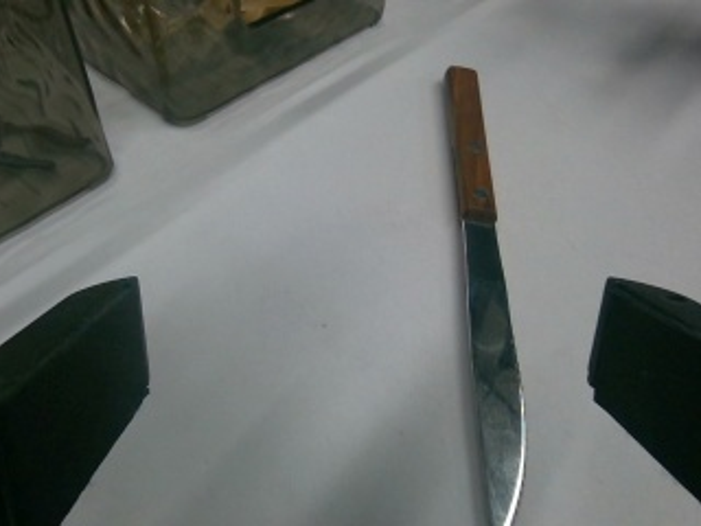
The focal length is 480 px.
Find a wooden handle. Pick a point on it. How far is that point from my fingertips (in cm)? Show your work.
Where the fingertips would meet: pixel (364, 294), depth ≈ 11.4 cm
Wooden handle: pixel (465, 106), depth ≈ 21.6 cm
Ahead = object depth - fingertip depth = 21.6 - 11.4 = 10.2 cm
Right of the fingertips ≈ 5.4 cm
Down from the fingertips ≈ -7.9 cm
Total distance = sqrt(ahead^2 + right^2 + down^2) = sqrt(10.2^2 + 5.4^2 + (-7.9)^2) = 14.0 cm
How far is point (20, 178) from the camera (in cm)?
15.0
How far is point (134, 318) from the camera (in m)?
0.08
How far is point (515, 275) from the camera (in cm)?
17.3
